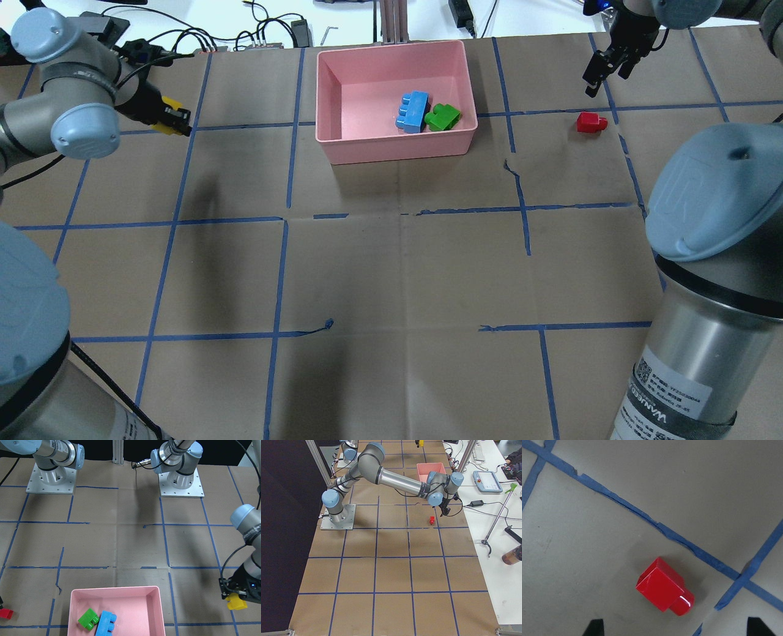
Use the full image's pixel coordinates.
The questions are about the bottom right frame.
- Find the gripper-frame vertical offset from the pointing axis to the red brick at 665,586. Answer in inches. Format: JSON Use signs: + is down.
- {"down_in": -0.3}
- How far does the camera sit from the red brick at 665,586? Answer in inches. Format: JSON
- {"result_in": 8.6}
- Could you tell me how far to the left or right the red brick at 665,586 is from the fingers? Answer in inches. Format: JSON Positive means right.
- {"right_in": -0.2}
